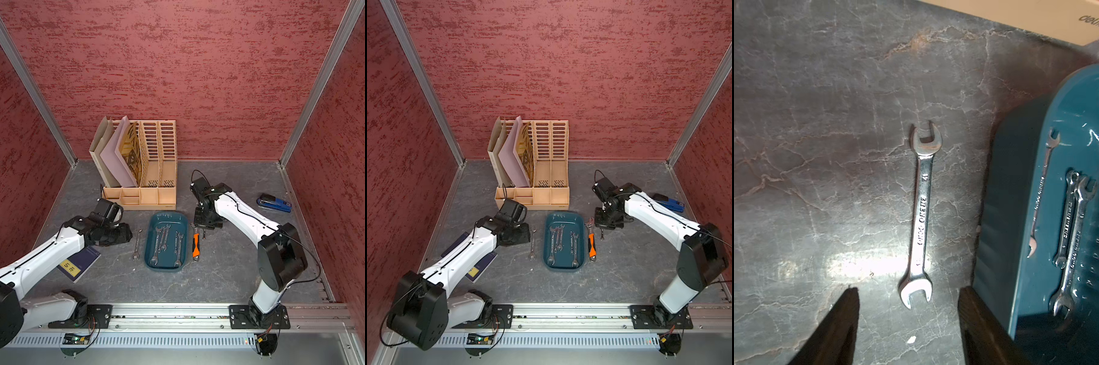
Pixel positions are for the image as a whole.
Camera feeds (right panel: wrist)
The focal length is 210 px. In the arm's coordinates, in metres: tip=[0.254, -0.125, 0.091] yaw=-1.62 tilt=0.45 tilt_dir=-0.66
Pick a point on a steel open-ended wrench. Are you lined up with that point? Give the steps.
Steel open-ended wrench: at (921, 215)
Going straight down, the gripper lands at: (883, 234)
Error right in the picture ≈ 0.032 m
Error up in the picture ≈ 0.014 m
Picture right, in the arm's axes = (cos(yaw), sin(yaw)) = (cos(-1.62), sin(-1.62)) = (-0.049, -0.999)
Picture up, in the arm's axes = (-sin(yaw), cos(yaw)) = (0.999, -0.049)
Move = error right × picture right + error up × picture up = 0.032 × (-0.049, -0.999) + 0.014 × (0.999, -0.049) = (0.012, -0.033) m
Target = tip + move = (0.254, -0.125) + (0.012, -0.033) = (0.266, -0.158) m
Distance to move = √(0.012² + (-0.033)²) = 0.035 m
Lined up (within 0.02 m)? 0.035 ≥ 0.02, so no
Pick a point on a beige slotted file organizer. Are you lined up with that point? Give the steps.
Beige slotted file organizer: at (1045, 12)
Going straight down, the gripper lands at: (883, 234)
Error right in the picture ≈ 0.123 m
Error up in the picture ≈ 0.163 m
Picture right, in the arm's axes = (cos(yaw), sin(yaw)) = (cos(-1.62), sin(-1.62)) = (-0.049, -0.999)
Picture up, in the arm's axes = (-sin(yaw), cos(yaw)) = (0.999, -0.049)
Move = error right × picture right + error up × picture up = 0.123 × (-0.049, -0.999) + 0.163 × (0.999, -0.049) = (0.157, -0.131) m
Target = tip + move = (0.254, -0.125) + (0.157, -0.131) = (0.411, -0.256) m
Distance to move = √(0.157² + (-0.131)²) = 0.204 m
Lined up (within 0.02 m)? 0.204 ≥ 0.02, so no
